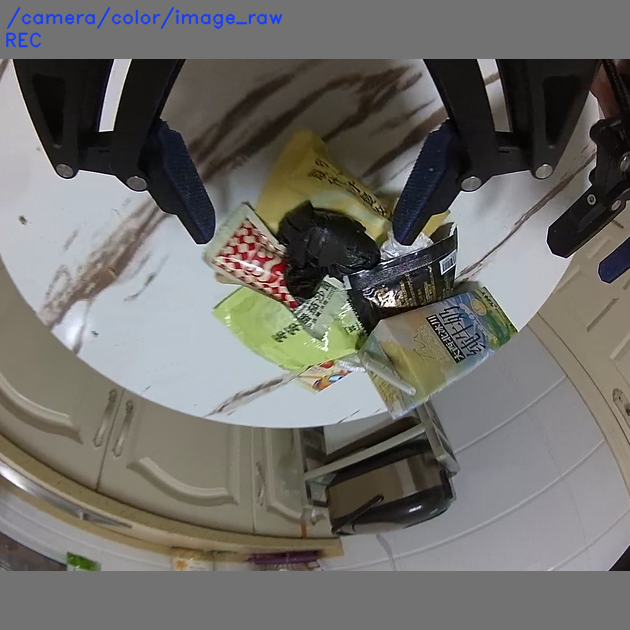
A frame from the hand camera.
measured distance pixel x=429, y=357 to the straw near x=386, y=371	1.0 in
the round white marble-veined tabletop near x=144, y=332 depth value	7.5 in
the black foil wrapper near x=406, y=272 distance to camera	6.1 in
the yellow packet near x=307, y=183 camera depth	5.3 in
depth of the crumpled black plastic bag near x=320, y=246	5.2 in
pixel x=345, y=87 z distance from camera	4.4 in
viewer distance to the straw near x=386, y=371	5.7 in
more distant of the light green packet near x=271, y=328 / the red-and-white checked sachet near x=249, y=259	The light green packet
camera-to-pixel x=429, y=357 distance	5.5 in
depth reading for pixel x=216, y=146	4.9 in
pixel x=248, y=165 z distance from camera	5.3 in
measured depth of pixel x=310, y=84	4.3 in
